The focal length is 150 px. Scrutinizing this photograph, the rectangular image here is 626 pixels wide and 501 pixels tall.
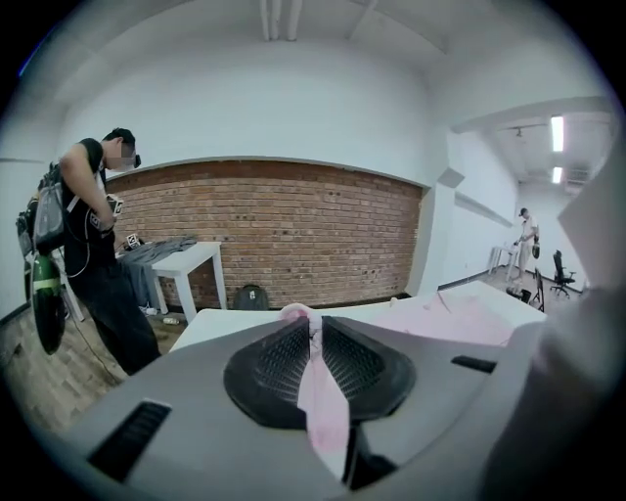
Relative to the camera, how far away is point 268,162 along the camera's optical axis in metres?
1.077

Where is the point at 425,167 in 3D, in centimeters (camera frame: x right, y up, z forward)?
(121.1, 84.9, 123.8)

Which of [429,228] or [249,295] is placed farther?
[429,228]

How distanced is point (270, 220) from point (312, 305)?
36.81 inches

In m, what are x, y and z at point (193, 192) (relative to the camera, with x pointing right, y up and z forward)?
(-0.994, 0.457, 0.992)

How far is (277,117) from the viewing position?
0.893 metres

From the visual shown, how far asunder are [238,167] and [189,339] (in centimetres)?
121.1

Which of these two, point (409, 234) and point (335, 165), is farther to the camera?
point (409, 234)

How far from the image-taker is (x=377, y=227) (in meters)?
1.413

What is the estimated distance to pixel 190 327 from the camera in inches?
10.05

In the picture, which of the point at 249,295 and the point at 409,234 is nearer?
the point at 249,295

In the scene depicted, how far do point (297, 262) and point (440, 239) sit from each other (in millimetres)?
1635

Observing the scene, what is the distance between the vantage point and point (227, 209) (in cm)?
109.3

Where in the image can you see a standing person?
[94, 244]

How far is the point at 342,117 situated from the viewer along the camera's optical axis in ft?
3.220

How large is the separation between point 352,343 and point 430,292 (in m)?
2.178

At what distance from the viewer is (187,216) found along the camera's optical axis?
1023 millimetres

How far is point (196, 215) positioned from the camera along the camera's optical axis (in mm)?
1041
